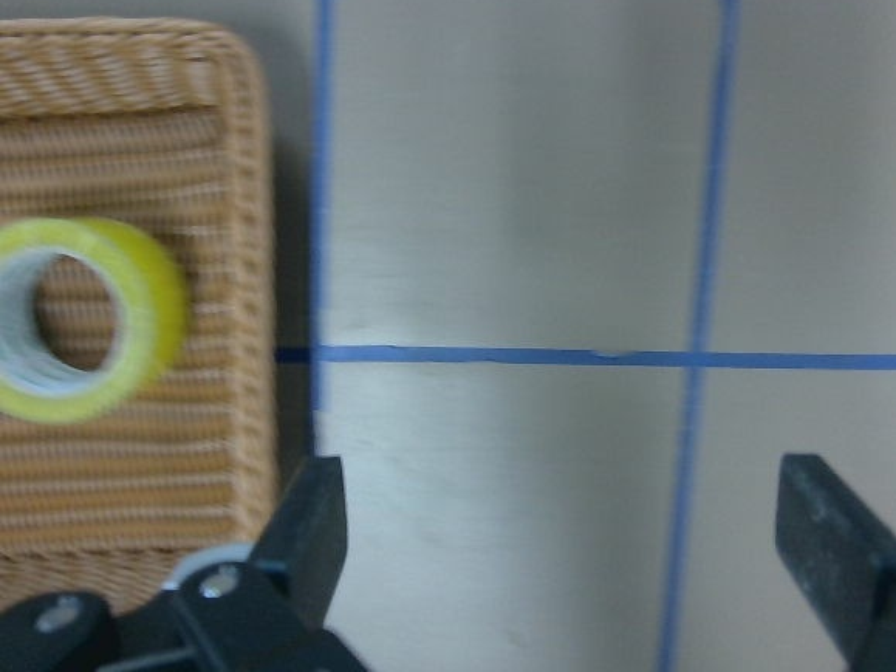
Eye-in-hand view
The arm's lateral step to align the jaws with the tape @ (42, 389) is 27.2 centimeters to the left.
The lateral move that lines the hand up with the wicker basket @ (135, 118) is 23.0 centimeters to the left.
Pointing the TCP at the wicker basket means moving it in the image up.
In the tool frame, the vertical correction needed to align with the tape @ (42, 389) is 6.0 centimeters down.
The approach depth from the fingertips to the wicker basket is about 27.1 centimeters.
